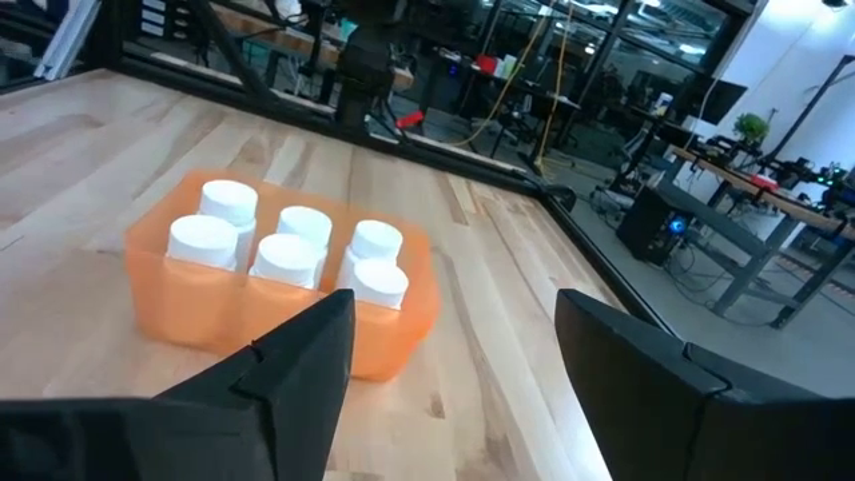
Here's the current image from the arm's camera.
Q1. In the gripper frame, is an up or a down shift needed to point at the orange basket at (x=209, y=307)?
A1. Down

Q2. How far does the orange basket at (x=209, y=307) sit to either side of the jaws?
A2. Left 131 millimeters

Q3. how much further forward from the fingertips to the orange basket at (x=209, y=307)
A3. About 119 millimeters

